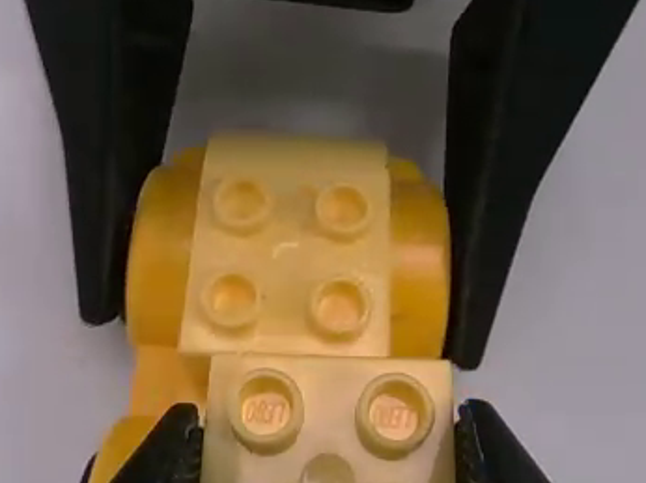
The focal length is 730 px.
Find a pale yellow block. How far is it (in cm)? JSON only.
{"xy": [290, 262], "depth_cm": 11.5}
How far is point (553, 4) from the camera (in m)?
0.107
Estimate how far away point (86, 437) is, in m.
0.138
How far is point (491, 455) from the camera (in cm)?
7.6
